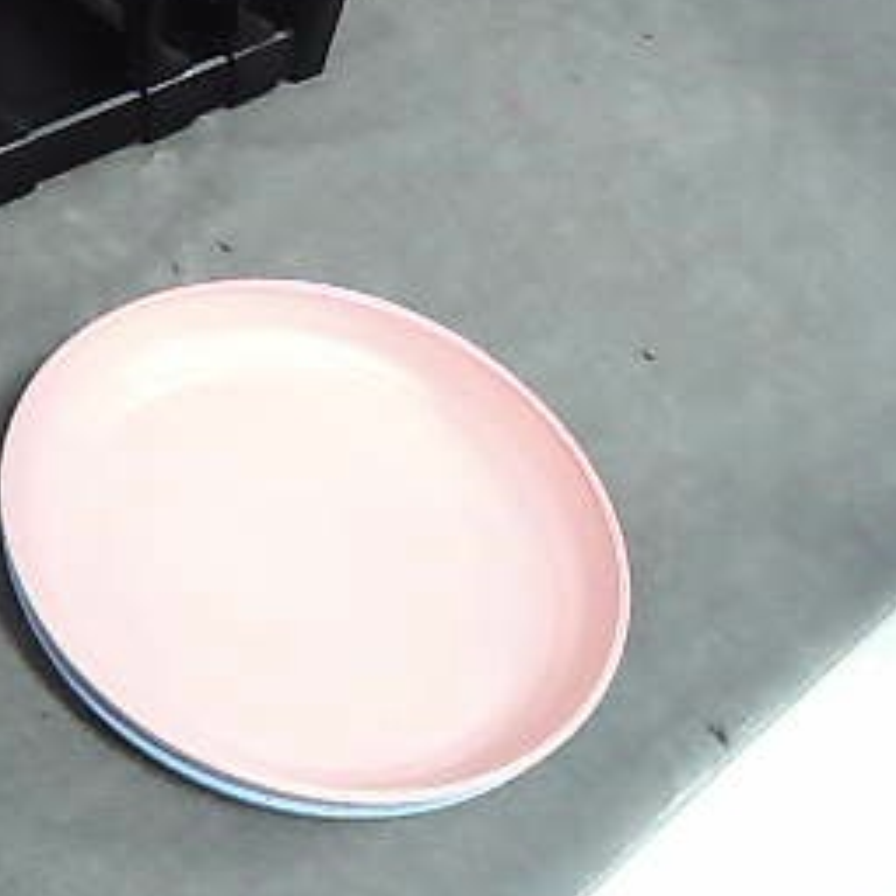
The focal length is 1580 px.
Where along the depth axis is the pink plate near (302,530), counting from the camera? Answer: Around 52.1 cm.
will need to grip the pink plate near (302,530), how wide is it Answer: Around 20.3 cm across.
